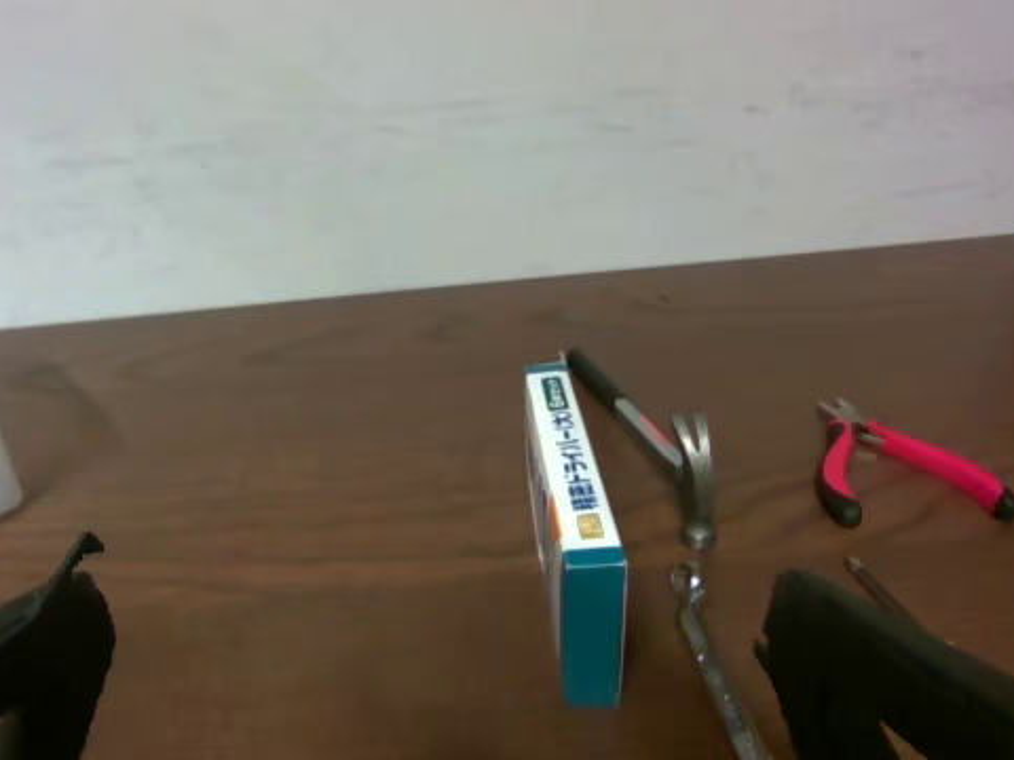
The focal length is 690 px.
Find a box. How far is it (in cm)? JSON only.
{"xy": [579, 549], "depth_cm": 22.6}
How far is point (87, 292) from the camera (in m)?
0.62
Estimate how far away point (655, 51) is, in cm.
52.4
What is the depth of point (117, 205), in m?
0.57
